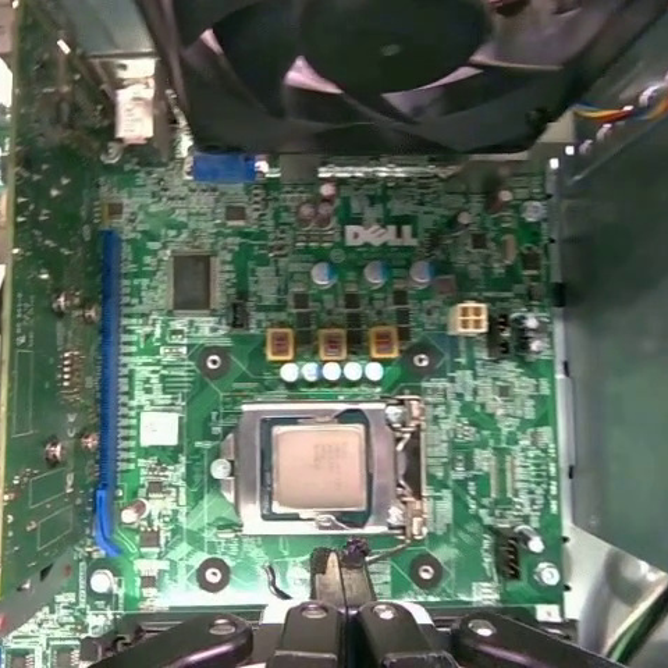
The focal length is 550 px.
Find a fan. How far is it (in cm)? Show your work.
Position in the image: (337, 77)
Opposite edges: (169, 77), (597, 77)
Size in pixels = 597 - 169 = 428 px
Physical size ≈ 9.4 cm
Distance = focal length × physical size / size in pixels = 550 × 9.4 / 428 = 12.1 cm
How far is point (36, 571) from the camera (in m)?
0.141
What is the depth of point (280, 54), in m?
0.123
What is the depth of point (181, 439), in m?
0.198
